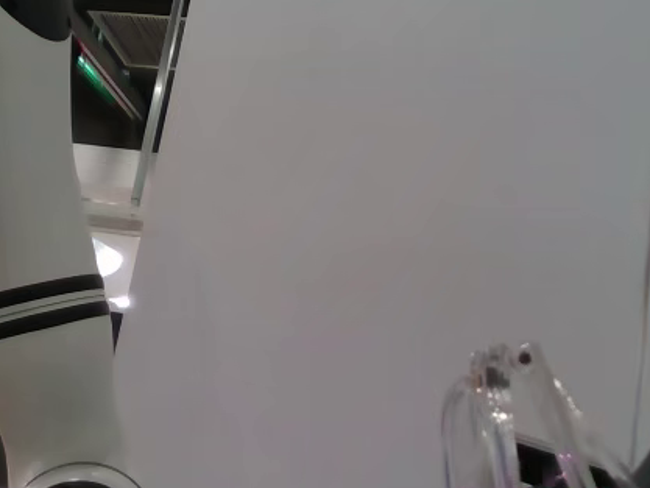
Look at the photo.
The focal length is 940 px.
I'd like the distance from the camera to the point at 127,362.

753mm

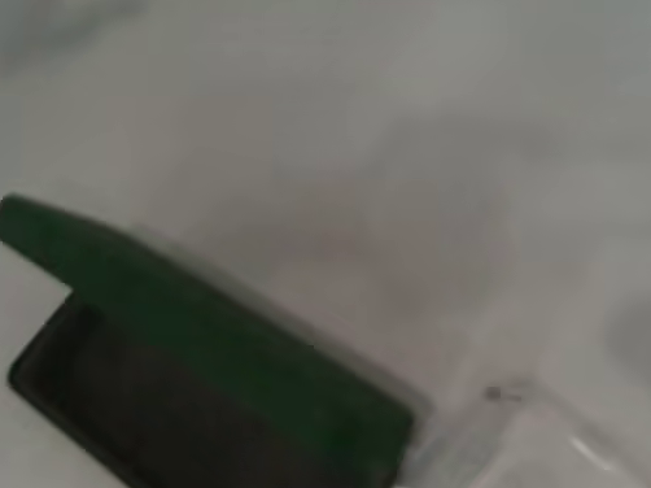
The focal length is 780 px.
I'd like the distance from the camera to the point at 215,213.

369mm

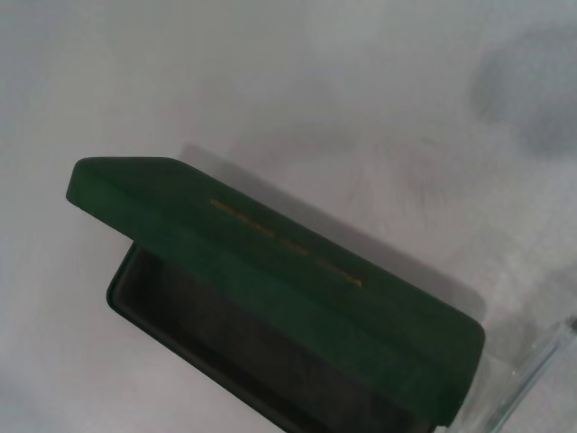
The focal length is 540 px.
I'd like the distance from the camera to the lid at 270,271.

183mm

